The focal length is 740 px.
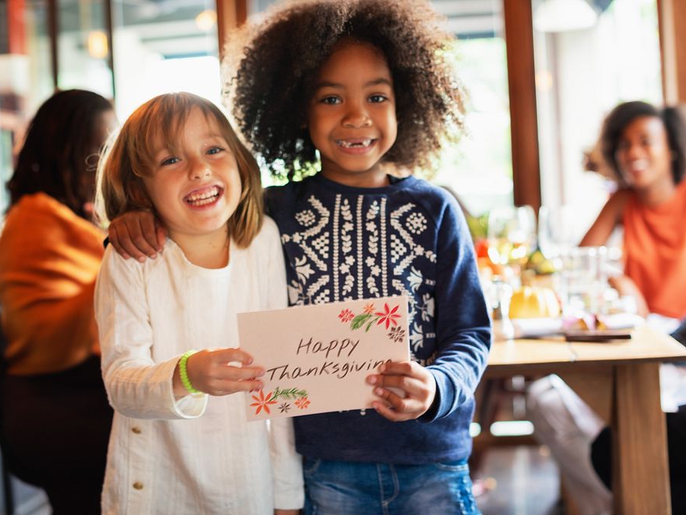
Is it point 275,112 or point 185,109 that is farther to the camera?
point 275,112

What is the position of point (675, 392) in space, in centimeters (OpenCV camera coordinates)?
(87, 35, 191)

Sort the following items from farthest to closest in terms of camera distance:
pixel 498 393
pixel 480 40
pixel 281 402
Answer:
pixel 480 40 → pixel 498 393 → pixel 281 402

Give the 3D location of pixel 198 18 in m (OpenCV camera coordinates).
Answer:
(-0.86, -1.42, 4.37)

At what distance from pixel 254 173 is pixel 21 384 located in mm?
1023

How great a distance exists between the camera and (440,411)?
1160mm

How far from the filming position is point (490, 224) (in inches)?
106

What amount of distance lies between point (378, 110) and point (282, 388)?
0.57m

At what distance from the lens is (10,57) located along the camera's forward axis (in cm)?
327

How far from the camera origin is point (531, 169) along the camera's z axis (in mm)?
4223

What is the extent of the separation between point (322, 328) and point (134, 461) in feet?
1.46

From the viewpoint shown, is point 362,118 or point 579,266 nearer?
point 362,118

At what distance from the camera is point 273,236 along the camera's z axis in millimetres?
1379

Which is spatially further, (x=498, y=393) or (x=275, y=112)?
(x=498, y=393)

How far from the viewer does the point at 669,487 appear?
5.54ft

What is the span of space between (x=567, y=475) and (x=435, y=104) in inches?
52.2

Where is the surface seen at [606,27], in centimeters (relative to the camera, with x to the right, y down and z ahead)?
(152, -133, 425)

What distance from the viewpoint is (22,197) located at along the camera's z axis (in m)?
2.08

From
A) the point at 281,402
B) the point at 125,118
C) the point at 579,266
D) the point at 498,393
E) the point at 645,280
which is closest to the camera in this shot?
the point at 281,402

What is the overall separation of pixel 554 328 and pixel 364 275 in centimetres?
63

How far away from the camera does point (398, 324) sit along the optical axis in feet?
3.65

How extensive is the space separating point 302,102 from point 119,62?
2.83m

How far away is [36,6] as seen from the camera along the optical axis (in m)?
3.48
